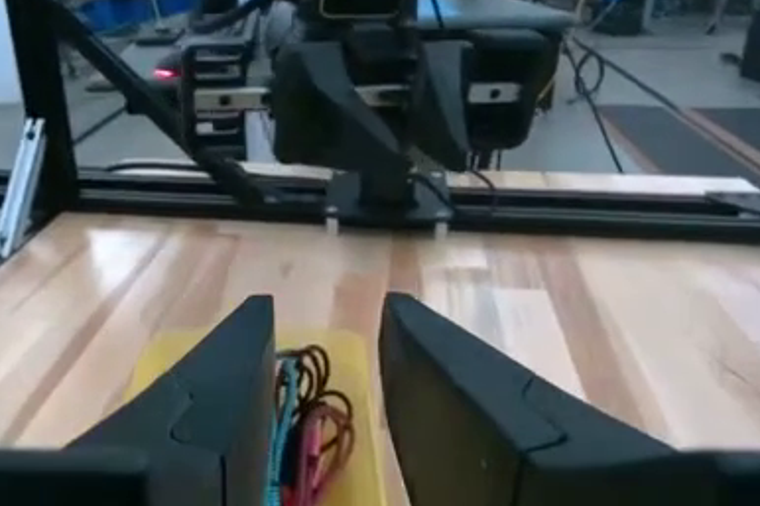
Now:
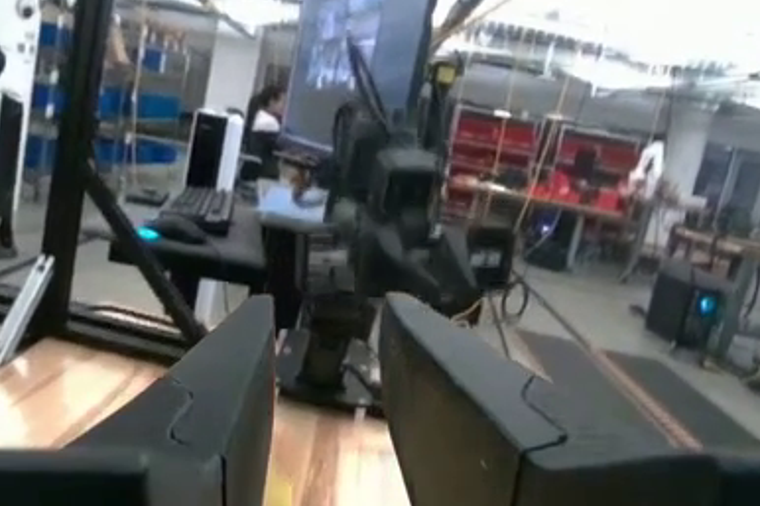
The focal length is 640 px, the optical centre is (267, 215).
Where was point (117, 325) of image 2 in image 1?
[139, 183]
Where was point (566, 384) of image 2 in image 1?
[656, 154]
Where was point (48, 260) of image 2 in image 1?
[36, 125]
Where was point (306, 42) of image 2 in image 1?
out of view
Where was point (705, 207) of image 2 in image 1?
out of view
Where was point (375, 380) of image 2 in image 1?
[452, 186]
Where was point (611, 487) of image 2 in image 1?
on the gripper
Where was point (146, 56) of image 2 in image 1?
out of view
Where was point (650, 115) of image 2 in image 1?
out of view
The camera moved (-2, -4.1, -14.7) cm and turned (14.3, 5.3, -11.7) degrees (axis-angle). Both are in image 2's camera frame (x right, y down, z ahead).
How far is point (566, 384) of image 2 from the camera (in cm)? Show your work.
Same point in image 1: (656, 154)
Lens distortion: small
Without the rotation = (656, 154) rotated by (-14.3, -5.3, 11.7) degrees = (575, 385)
Disparity in x = 575 - 566 = 9 px, too small to triangulate
Depth by eye ~ 339.3 cm
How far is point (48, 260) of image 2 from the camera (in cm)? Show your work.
Same point in image 1: (36, 125)
Lens distortion: small
Without the rotation = (36, 125) rotated by (-14.3, -5.3, 11.7) degrees = (-22, 232)
Disparity in x = -22 - 48 = -70 px
Pixels from centre = -22 - 267 = -289 px
Depth = (focal length * move right - pixels from centre * move ahead) / disparity = (640 * (-2) - (-289) * (-14.7)) / (-70) = (-1280 - 4248.3) / (-70) = -5528.3 / (-70) = 79.0 cm
